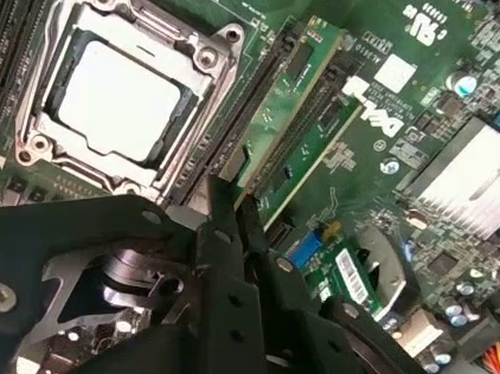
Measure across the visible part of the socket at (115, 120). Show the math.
Actual span ≈ 8.4 cm
Endpoints: (93, 186), (156, 5)
Span in the image = √((156 − 93)² + (186 − 5)²) = 192 px
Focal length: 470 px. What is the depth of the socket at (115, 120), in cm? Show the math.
Distance = focal length × actual span ÷ span in the image = 470 × 8.4 ÷ 192 = 20.6 cm
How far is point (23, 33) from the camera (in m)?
0.19
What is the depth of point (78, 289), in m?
0.11
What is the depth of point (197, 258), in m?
0.12
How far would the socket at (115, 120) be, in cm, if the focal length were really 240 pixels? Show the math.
Distance = focal length × actual span ÷ span in the image = 240 × 8.4 ÷ 192 = 10.5 cm
